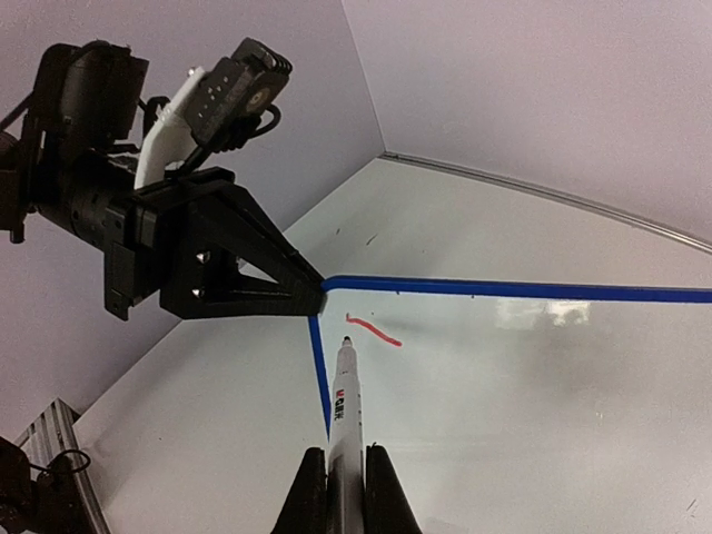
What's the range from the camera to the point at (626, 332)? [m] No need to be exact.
In this image, the depth of the point at (626, 332) is roughly 0.13 metres.
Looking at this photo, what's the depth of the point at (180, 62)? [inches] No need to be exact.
Looking through the camera, the point at (180, 62) is about 17 inches away.
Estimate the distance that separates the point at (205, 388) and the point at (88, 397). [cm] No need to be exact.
The straight-line distance between the point at (205, 388) and the point at (88, 397) is 23 centimetres.
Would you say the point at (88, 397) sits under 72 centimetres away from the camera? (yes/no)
yes
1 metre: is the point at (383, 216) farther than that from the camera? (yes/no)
no
